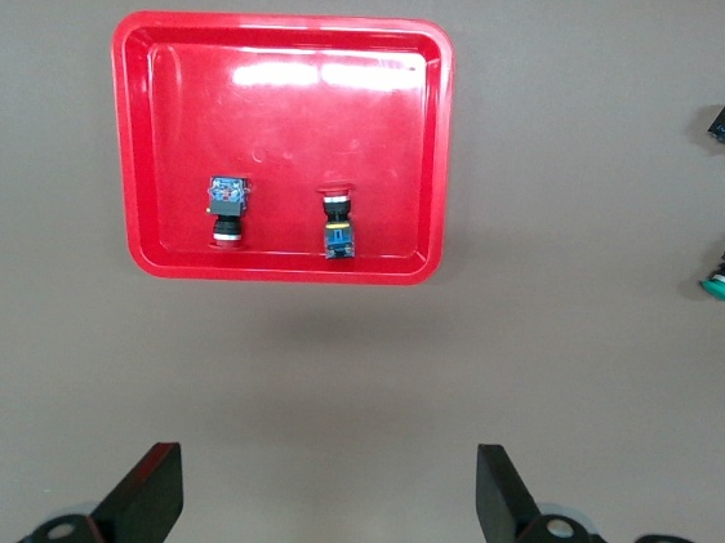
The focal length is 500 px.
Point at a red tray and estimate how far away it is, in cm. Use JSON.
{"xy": [297, 105], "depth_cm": 51.8}
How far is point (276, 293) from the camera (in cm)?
56.8
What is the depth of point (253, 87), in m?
0.513
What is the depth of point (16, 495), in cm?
63.3
